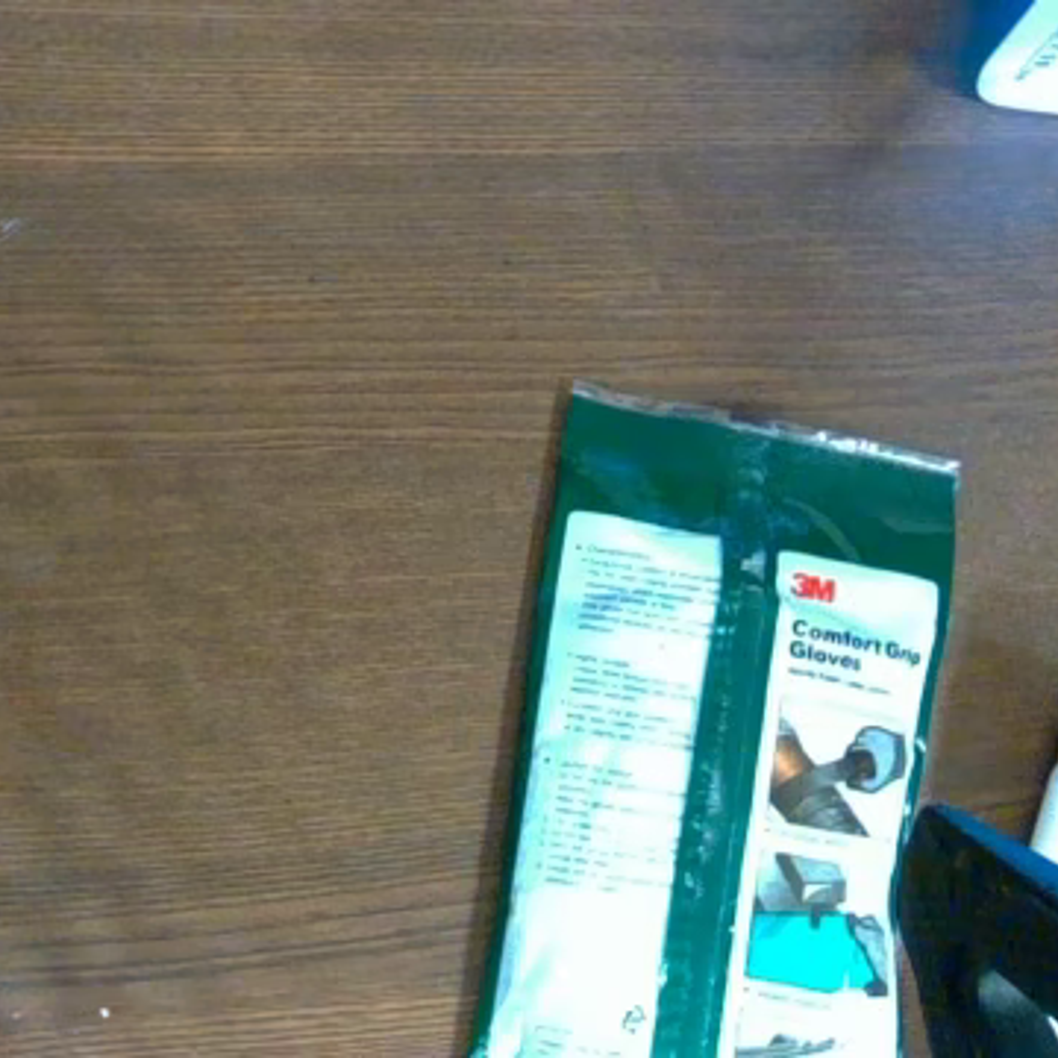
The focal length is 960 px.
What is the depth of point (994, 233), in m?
0.356
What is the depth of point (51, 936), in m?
0.293
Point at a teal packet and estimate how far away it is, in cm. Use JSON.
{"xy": [747, 553], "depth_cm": 31.6}
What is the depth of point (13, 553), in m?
0.309
